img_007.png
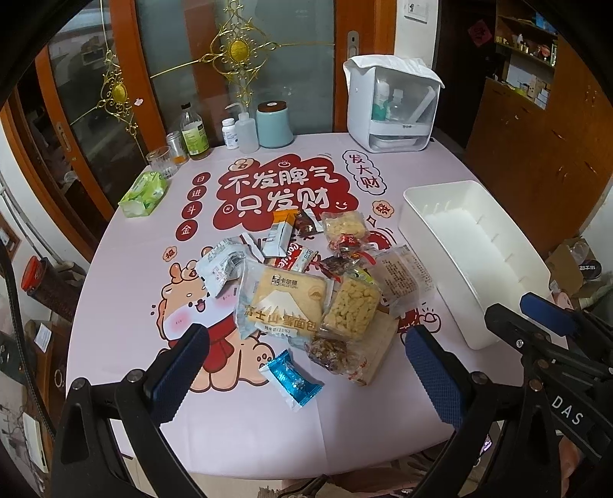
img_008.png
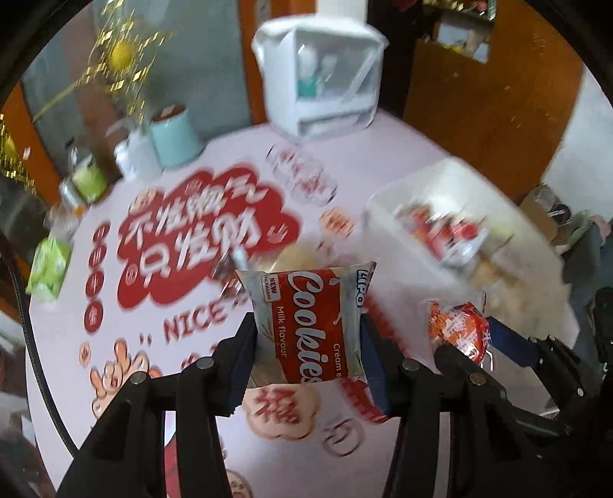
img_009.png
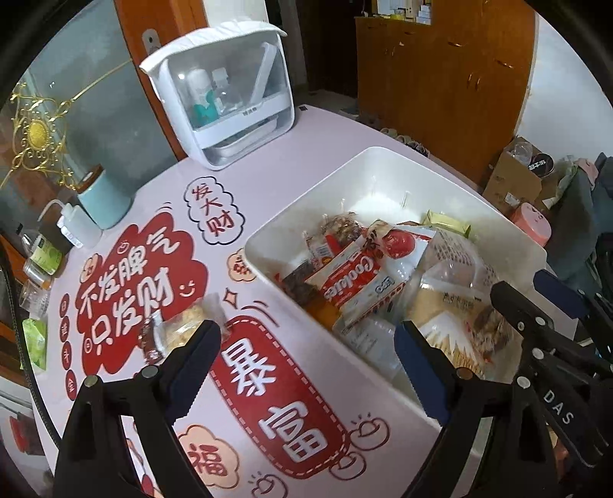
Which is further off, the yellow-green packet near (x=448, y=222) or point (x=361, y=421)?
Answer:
The yellow-green packet near (x=448, y=222) is more distant.
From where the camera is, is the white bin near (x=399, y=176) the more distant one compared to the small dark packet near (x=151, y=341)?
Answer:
Yes.
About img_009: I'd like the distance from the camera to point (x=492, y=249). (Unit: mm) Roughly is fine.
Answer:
247 millimeters, roughly.
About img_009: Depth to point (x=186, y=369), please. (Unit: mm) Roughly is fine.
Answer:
Approximately 75 millimeters.
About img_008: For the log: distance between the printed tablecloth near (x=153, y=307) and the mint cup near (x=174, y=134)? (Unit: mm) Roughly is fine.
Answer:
About 366 millimeters apart.
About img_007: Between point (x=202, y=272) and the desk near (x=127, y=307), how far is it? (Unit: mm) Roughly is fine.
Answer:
Roughly 189 millimeters in a straight line.
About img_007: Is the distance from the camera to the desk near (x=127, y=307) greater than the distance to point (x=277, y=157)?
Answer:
No.
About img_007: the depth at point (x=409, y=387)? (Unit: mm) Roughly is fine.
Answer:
Estimated at 281 millimeters.
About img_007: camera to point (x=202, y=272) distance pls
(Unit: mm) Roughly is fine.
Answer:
Its depth is about 387 millimeters.
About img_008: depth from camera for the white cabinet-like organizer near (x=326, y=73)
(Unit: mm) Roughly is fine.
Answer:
Depth: 386 millimeters.
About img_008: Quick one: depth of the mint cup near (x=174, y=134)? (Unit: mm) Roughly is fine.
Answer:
402 millimeters or so.
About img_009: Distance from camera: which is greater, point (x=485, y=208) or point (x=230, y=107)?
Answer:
Point (x=230, y=107) is the farther one.
